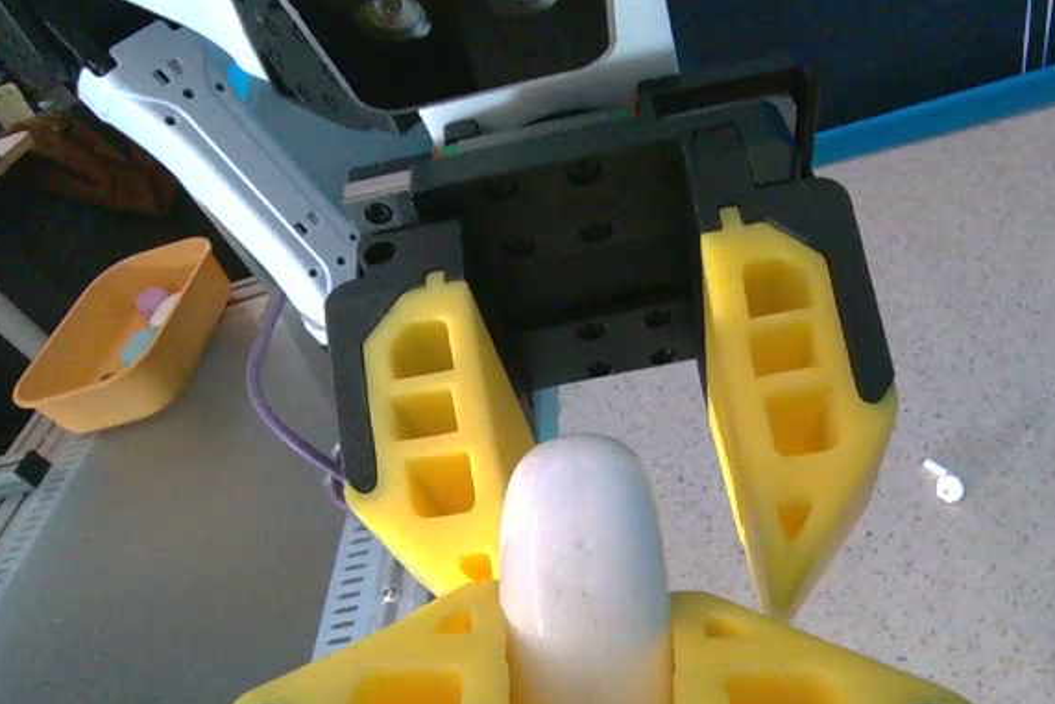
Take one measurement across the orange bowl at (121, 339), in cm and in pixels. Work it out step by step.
Physical size ≈ 25.3 cm
Edge pixels: (68, 429), (207, 240)
Apparent size = √((207 - 68)² + (429 - 240)²) = 235 px
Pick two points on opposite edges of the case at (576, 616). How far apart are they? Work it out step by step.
Physical size ≈ 1.8 cm
Edge pixels: (507, 619), (670, 613)
Apparent size = √((670 - 507)² + (619 - 613)²) = 163 px
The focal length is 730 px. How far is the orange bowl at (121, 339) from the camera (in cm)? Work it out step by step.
Distance = focal length × physical size / apparent size = 730 × 25.3 / 235 = 78.6 cm
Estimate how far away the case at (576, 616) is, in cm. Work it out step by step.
Distance = focal length × physical size / apparent size = 730 × 1.8 / 163 = 8.1 cm
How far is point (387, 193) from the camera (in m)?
0.14
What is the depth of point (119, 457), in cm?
70.7
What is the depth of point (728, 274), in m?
0.12
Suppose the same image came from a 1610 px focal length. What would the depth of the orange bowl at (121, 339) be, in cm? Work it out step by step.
Distance = focal length × physical size / apparent size = 1610 × 25.3 / 235 = 173.3 cm
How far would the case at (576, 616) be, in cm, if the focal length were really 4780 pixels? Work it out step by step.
Distance = focal length × physical size / apparent size = 4780 × 1.8 / 163 = 52.8 cm
